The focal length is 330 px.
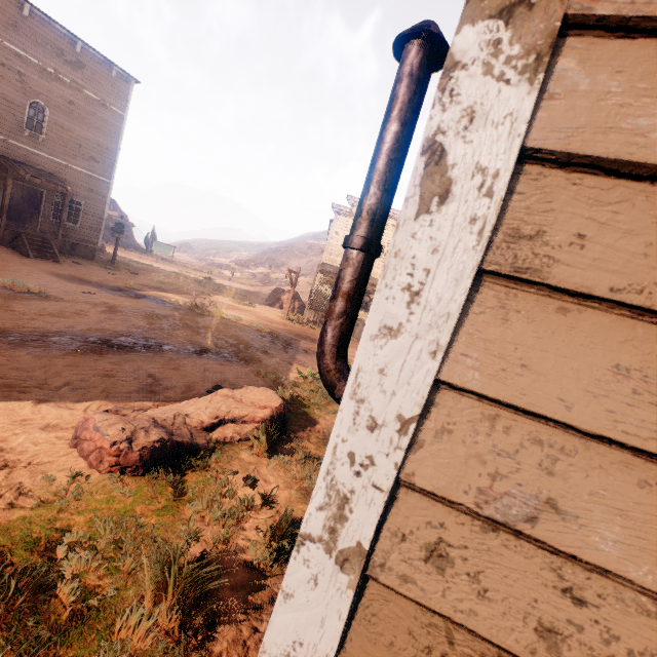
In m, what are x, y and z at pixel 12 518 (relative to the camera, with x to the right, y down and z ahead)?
(-2.67, 1.61, 2.78)

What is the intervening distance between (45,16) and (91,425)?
22740 mm

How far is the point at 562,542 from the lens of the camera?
1.84 feet

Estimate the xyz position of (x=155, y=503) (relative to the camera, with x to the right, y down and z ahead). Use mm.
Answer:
(-1756, 1776, 3334)

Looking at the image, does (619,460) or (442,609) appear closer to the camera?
(619,460)

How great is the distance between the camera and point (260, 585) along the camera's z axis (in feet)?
9.23

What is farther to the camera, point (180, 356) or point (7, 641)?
point (180, 356)

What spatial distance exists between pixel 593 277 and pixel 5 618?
353 cm

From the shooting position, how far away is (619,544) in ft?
1.77

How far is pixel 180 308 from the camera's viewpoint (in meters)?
13.7

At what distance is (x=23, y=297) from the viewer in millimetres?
8812

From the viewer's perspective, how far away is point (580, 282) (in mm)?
544

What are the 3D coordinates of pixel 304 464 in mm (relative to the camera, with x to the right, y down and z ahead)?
(-355, 2001, 4832)

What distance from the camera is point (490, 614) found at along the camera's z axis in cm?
60

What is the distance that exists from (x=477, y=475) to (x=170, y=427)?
4675 millimetres

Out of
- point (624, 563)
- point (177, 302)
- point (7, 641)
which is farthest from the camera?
point (177, 302)

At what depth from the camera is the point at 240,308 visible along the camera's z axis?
19844 millimetres

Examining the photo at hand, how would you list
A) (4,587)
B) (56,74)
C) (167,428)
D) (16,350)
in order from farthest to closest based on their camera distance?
(56,74) → (16,350) → (167,428) → (4,587)

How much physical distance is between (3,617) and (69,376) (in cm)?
419

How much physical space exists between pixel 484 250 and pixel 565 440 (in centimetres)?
36

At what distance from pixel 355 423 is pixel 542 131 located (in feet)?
2.01

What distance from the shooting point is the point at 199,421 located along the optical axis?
4910 mm

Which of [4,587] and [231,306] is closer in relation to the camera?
[4,587]
